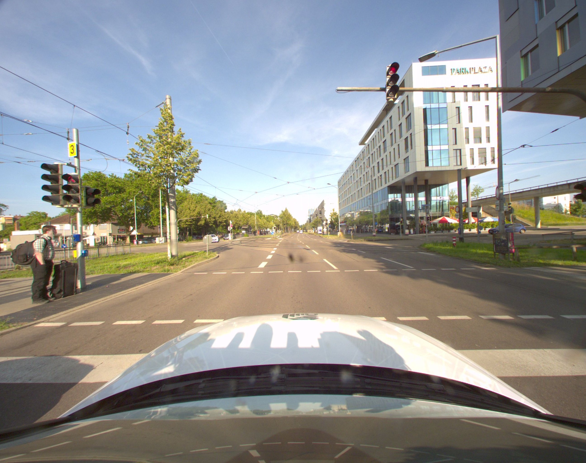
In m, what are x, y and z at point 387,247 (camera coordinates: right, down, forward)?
(6.79, 1.30, 16.44)

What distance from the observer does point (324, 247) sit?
18029 millimetres

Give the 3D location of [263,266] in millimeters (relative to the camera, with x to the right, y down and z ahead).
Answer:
(-1421, 1534, 9267)

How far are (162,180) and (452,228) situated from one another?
45.8 m

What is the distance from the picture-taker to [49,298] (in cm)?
506

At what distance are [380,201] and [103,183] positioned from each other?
191 ft

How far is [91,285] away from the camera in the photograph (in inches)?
250

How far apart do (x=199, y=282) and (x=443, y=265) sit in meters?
8.97

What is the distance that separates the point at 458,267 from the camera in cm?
828

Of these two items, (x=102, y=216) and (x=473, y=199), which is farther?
(x=473, y=199)

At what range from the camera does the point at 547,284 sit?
567 centimetres

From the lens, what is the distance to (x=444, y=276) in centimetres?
672

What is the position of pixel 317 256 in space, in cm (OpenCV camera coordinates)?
(115, 145, 1223)

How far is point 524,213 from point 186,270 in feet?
227

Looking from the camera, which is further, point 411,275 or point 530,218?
point 530,218

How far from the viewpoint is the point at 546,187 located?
3649 cm

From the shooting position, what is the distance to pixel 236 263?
33.8 feet

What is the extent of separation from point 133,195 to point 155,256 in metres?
37.2

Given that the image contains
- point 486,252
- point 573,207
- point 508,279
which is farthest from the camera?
point 573,207

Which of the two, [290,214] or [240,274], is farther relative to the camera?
[290,214]

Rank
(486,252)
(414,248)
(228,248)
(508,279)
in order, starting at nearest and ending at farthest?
1. (508,279)
2. (486,252)
3. (414,248)
4. (228,248)

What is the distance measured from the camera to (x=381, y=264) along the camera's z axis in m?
9.36

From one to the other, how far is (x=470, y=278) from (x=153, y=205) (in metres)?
58.1
